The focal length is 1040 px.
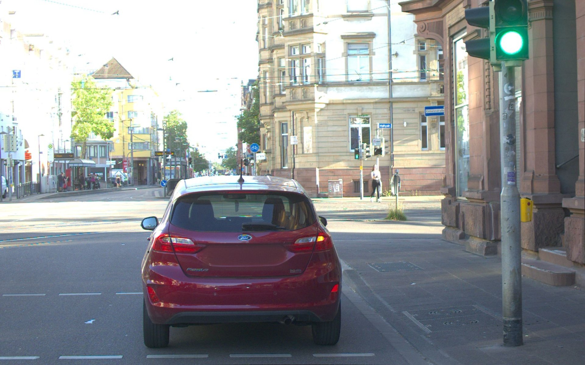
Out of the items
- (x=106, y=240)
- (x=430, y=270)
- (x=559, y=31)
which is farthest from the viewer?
(x=106, y=240)

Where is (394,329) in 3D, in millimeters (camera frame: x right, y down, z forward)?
(1026, 1474, 10271)

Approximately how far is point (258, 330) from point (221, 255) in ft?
2.14

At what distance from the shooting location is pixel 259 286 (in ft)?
26.9

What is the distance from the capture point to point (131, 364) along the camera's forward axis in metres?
8.29

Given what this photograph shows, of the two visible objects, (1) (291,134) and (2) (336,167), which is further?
(1) (291,134)

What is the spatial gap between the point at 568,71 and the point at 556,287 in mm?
3078

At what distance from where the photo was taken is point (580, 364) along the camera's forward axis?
792 centimetres

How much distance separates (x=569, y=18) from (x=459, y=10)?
6.49 m

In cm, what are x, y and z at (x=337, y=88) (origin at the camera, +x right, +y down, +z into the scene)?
(263, -506, 5902)

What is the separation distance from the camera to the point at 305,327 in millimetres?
8483

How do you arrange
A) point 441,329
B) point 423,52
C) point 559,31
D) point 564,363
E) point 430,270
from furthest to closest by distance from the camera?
1. point 423,52
2. point 430,270
3. point 559,31
4. point 441,329
5. point 564,363

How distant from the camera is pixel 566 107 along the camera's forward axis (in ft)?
44.4

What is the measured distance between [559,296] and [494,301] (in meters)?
0.72

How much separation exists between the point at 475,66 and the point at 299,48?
141 ft

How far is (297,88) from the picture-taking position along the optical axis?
59842 millimetres

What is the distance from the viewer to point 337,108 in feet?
194

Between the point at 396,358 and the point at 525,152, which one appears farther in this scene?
the point at 525,152

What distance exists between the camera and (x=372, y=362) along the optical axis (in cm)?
850

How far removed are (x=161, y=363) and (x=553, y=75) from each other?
7373mm

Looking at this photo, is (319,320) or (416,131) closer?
(319,320)

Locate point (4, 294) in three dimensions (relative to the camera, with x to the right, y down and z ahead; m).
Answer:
(-3.52, 1.41, 12.84)

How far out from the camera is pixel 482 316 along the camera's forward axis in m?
10.7
